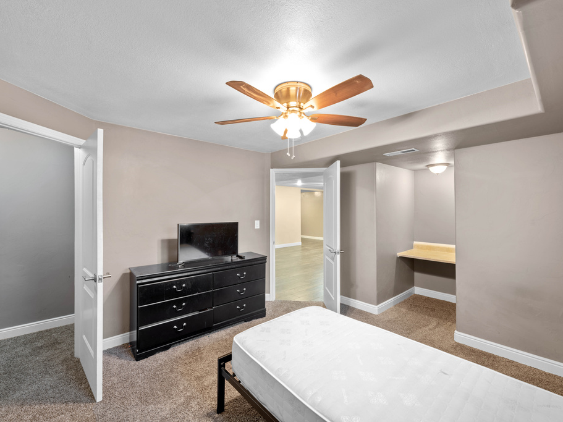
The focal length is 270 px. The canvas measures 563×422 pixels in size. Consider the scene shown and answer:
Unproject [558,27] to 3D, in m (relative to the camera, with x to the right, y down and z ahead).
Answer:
(1.07, -0.71, 1.02)

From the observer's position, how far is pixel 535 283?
2432 millimetres

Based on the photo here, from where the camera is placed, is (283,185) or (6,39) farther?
(283,185)

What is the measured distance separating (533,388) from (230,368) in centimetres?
185

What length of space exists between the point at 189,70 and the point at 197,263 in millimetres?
2064

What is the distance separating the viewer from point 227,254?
11.2 ft

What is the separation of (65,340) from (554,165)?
16.8 feet

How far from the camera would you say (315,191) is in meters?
11.1

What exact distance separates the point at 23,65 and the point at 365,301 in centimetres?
419

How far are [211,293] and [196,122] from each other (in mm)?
1883

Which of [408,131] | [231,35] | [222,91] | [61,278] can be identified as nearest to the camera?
[231,35]

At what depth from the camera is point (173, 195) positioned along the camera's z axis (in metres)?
3.27

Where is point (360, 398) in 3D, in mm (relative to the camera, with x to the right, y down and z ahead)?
(378, 895, 1271)

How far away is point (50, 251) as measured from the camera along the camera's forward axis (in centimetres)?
323

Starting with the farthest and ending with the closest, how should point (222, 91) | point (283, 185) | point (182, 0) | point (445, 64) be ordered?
point (283, 185) → point (222, 91) → point (445, 64) → point (182, 0)

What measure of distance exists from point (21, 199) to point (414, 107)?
4232 mm

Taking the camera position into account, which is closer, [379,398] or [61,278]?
[379,398]

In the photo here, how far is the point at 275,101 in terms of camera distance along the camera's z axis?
1.73m

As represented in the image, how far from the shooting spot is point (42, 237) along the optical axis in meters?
3.18

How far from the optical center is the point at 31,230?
3.11 metres

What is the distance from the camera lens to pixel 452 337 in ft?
9.88

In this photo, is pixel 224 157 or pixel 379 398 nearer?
pixel 379 398

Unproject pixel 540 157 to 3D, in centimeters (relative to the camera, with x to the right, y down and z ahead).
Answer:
(234, -49, 239)
